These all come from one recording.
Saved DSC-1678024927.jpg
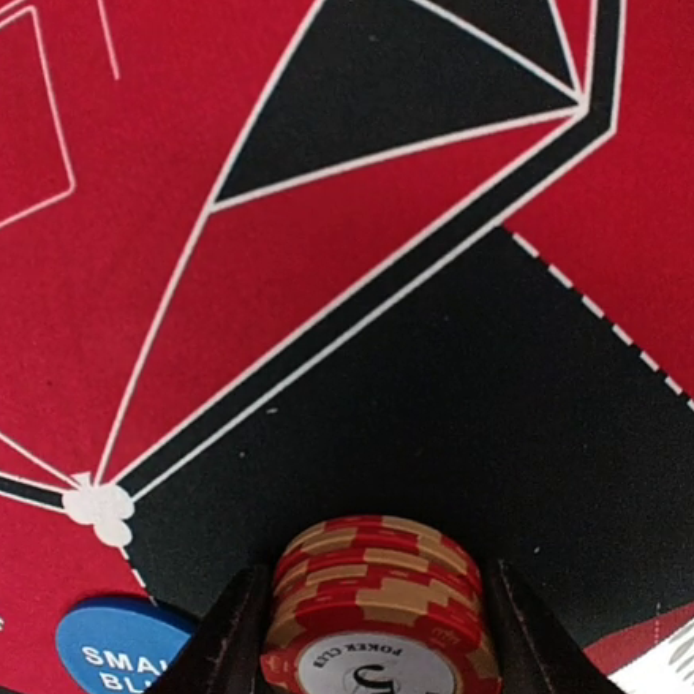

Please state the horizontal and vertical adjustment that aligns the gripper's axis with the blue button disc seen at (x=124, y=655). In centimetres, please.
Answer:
5.8 cm left, then 2.4 cm down
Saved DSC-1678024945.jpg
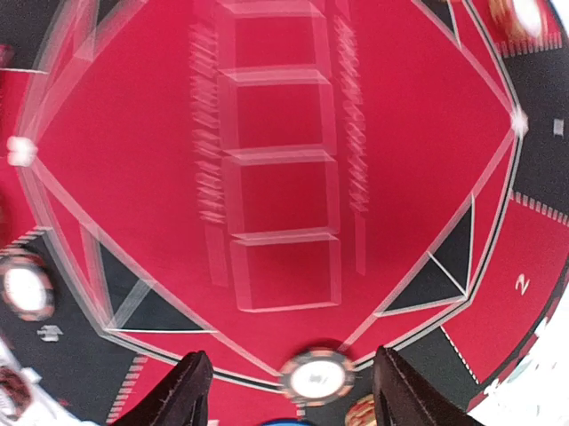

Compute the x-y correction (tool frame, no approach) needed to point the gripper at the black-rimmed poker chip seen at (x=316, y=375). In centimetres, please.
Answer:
1.5 cm right, then 5.5 cm down
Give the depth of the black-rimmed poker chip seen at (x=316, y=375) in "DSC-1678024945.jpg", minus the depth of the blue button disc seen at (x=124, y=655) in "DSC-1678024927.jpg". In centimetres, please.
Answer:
4.9 cm
